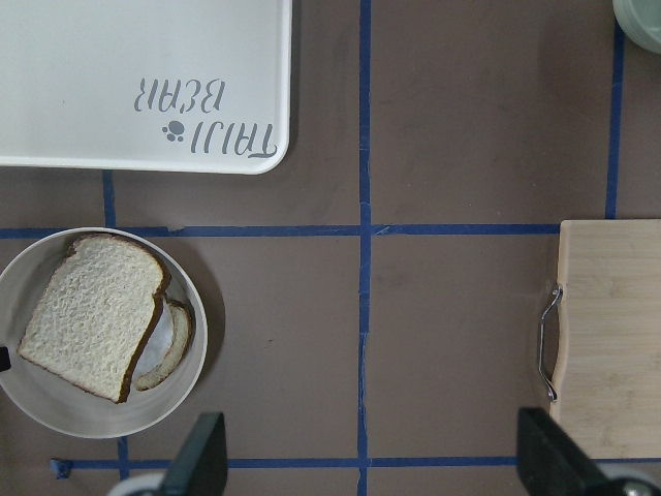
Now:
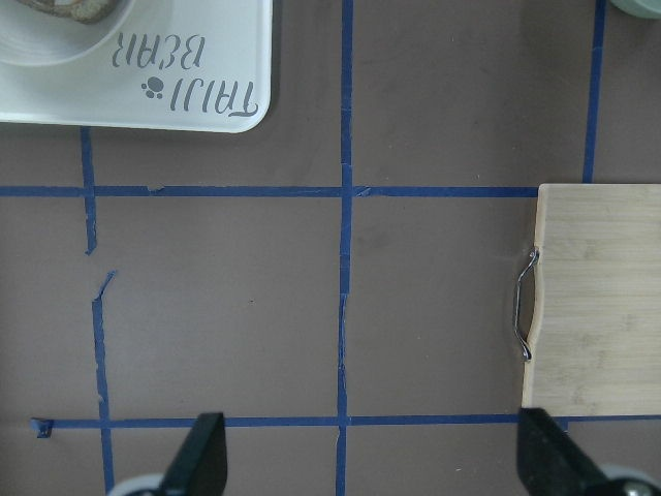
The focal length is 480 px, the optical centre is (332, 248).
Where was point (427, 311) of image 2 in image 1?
[448, 350]
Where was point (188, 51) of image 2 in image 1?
[208, 95]
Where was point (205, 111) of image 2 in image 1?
[224, 153]
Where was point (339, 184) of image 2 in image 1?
[357, 223]
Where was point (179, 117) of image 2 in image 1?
[199, 159]
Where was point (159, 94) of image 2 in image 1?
[180, 137]
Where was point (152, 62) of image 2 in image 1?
[173, 106]
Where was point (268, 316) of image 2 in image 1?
[287, 356]
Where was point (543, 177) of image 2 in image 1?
[565, 213]
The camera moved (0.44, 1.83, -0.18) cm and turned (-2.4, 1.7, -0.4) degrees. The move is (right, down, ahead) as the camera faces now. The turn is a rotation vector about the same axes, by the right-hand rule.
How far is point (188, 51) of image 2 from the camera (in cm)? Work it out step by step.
Same point in image 1: (208, 95)
Lens distortion: small
Corrected for the turn = (208, 95) rotated by (2.4, -1.7, 0.4) degrees = (192, 70)
Shift in y = 70 − 51 = 19 px
Pixels from centre = 70 − 248 = -178 px
Depth = (focal length × move down − pixels from centre × move ahead) ÷ shift = (480 × 1.83 − (-178) × (-0.18)) ÷ 19 = (878.4 − 32.04) ÷ 19 = 846.36 ÷ 19 = 44.5 cm
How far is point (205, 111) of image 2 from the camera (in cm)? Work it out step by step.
Same point in image 1: (224, 153)
Lens distortion: small
Corrected for the turn = (224, 153) rotated by (2.4, -1.7, 0.4) degrees = (209, 130)
Shift in y = 130 − 111 = 19 px
Pixels from centre = 130 − 248 = -118 px
Depth = (focal length × move down − pixels from centre × move ahead) ÷ shift = (480 × 1.83 − (-118) × (-0.18)) ÷ 19 = (878.4 − 21.24) ÷ 19 = 857.16 ÷ 19 = 45.1 cm
